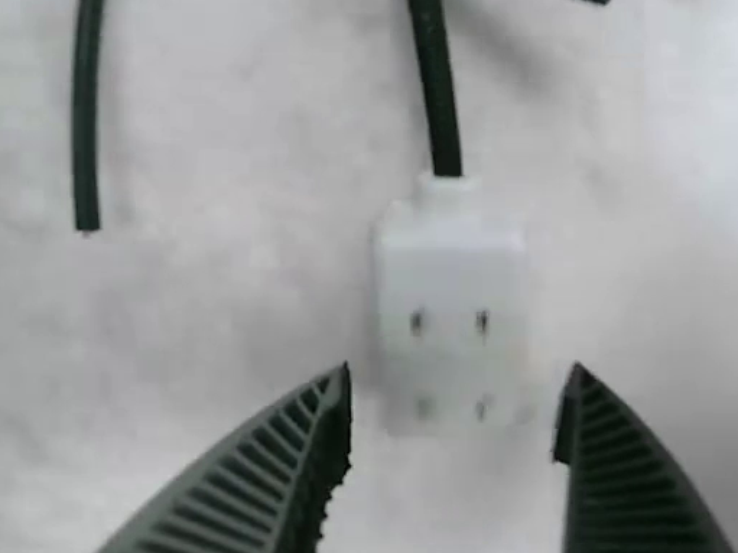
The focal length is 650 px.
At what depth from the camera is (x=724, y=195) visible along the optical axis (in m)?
0.134

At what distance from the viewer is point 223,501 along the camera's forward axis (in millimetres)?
91

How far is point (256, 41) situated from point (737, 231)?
0.106 metres

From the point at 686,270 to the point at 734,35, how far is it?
4.9cm

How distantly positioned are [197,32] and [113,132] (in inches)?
1.04

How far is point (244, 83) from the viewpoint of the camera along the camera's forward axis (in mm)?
125

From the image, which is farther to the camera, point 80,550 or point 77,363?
point 80,550

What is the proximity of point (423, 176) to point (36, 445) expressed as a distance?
0.389ft

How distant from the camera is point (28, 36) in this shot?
12.1cm

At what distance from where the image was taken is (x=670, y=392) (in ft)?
0.515

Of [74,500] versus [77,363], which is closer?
[77,363]

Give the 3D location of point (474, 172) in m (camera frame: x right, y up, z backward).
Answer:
(0.022, 0.021, -0.132)

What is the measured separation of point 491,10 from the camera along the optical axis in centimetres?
11.8

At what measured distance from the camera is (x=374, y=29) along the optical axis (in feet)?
0.392

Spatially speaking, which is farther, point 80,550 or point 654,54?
point 80,550

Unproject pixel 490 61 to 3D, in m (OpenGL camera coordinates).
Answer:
(0.023, 0.041, -0.122)

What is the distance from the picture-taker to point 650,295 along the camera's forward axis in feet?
0.475

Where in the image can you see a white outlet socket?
(448, 312)
